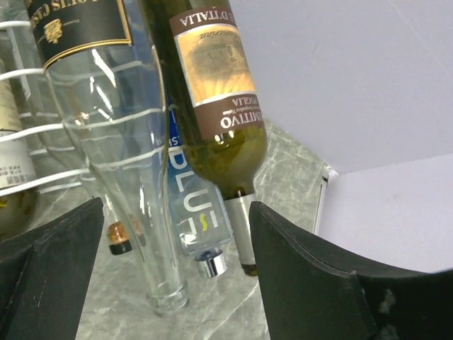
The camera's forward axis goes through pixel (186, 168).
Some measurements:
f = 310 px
Along the camera's axes (x right, y down, z forward), how many millimeters is the black label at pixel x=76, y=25 from the gripper's fingertips in x, in y, and in z? Make each value positive if it lies on that axis's positive side of the fingertips.
(-63, -107, 39)
Please report the offset of the wine bottle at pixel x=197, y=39 from the fingertips as a signed x, y, z triple in millimeters along the camera axes x right, y down, z forward.
(14, -119, 90)
